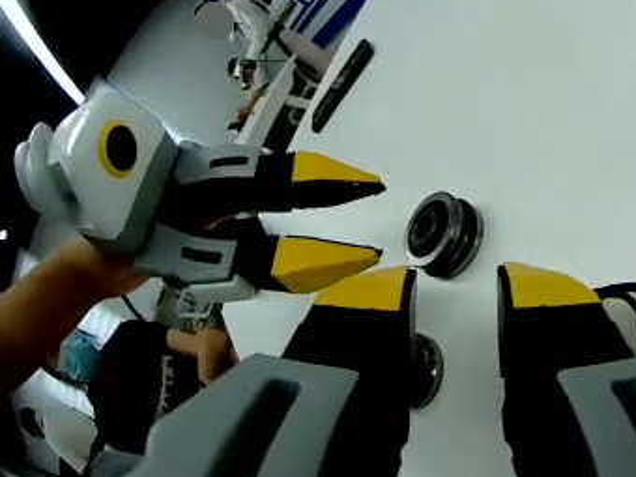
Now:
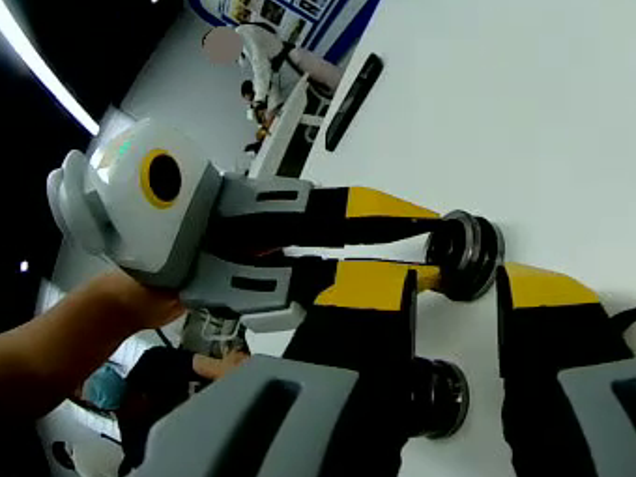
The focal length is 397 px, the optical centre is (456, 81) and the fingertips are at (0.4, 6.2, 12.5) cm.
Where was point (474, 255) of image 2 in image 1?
[454, 235]
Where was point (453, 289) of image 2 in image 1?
[432, 265]
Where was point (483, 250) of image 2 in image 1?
[463, 230]
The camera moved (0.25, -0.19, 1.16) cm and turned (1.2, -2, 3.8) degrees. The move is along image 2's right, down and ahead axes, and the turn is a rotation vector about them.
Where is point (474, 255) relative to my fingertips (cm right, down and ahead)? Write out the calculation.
Match in image 1: (454, 235)
Lens distortion: too large to triangulate
Depth ≈ 16.1 cm
Right of the camera ≈ 0.8 cm
Down from the camera ≈ 7.6 cm
Offset = (right, down, depth) − fingertips = (0.8, 7.6, 16.1) − (0.4, 6.2, 12.5) = (0.4, 1.4, 3.6) cm
Between the fingers? no
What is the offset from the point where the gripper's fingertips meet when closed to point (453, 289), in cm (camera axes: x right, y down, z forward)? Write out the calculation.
Match in image 1: (432, 265)
Lens distortion: too large to triangulate
Depth ≈ 16.5 cm
Right of the camera ≈ -0.2 cm
Down from the camera ≈ 9.6 cm
Offset = (right, down, depth) − fingertips = (-0.2, 9.6, 16.5) − (0.4, 6.2, 12.5) = (-0.6, 3.4, 4.0) cm
Between the fingers? no
